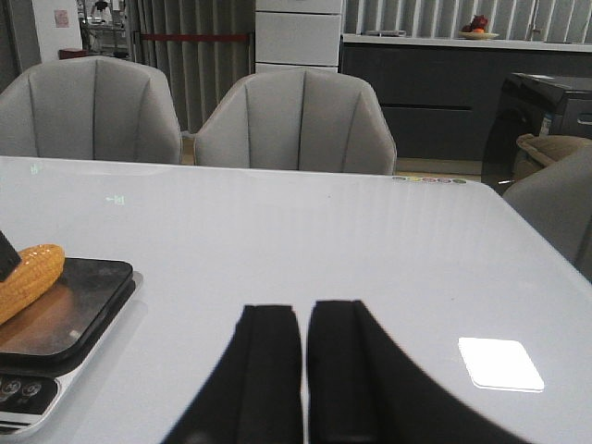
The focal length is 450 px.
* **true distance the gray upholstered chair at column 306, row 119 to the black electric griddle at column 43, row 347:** 91 centimeters.
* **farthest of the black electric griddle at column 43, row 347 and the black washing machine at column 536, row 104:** The black washing machine.
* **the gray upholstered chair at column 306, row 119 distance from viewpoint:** 116 centimeters.
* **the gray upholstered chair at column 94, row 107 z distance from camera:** 117 centimeters.
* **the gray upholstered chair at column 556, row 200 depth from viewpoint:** 74 centimeters.
